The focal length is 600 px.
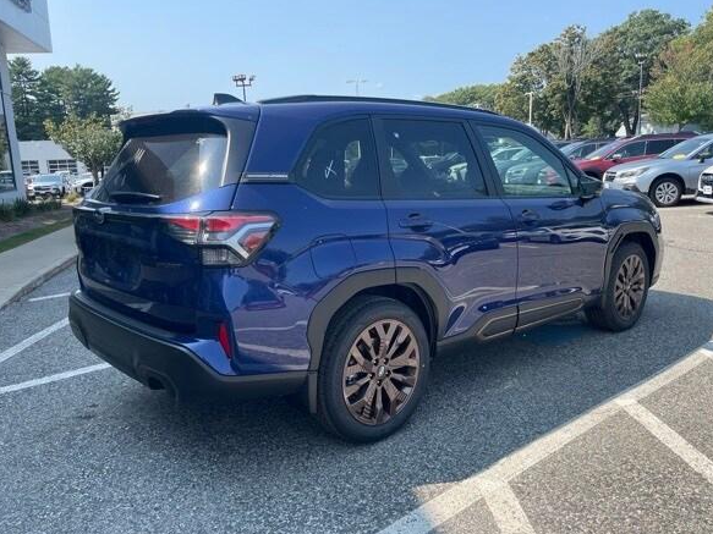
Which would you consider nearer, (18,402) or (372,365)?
(372,365)

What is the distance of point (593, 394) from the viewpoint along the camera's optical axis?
3.80 m

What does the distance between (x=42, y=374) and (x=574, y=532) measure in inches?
150

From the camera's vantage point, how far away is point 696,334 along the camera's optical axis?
16.1 ft

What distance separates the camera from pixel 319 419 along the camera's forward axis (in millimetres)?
3141

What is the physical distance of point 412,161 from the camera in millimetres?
3451

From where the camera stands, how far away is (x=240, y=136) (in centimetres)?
285

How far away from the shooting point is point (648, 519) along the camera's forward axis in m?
2.54

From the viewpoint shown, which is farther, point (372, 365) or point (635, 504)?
point (372, 365)

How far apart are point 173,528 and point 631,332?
13.0ft

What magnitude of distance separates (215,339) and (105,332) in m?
0.86

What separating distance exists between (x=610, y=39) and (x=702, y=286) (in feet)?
176

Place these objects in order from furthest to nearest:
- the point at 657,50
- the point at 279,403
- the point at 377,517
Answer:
the point at 657,50 → the point at 279,403 → the point at 377,517

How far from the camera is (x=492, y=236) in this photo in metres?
3.65

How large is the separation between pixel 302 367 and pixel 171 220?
0.92 meters

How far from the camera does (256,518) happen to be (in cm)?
263

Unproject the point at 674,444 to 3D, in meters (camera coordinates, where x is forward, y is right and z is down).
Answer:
(3.15, 1.69, 0.94)

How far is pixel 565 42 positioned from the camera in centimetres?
5268

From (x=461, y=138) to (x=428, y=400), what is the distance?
167 centimetres

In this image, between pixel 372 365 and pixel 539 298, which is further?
pixel 539 298

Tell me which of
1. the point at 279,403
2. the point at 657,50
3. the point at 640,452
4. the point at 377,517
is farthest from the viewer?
the point at 657,50

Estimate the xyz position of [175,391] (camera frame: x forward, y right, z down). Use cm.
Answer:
(279, -84, 58)

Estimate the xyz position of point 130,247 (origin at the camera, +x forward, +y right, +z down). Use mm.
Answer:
(3034, -1140, -99)
